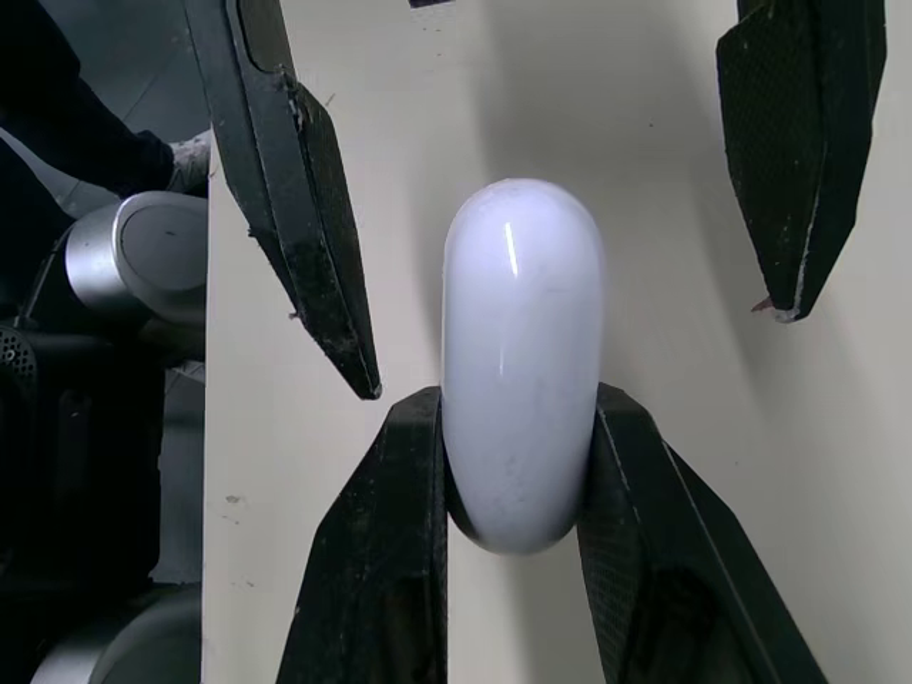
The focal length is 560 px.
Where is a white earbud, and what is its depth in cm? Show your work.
Pixel: (523, 270)
Edges: (517, 552), (527, 180)
Apparent size = sqrt((527 - 517)^2 + (552 - 180)^2) = 372 px
Real size: about 4.9 cm
Distance from the camera = focal length * real size / apparent size = 560 * 4.9 / 372 = 7.4 cm
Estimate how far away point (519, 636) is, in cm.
13.6
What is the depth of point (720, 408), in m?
0.14
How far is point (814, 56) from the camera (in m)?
0.08
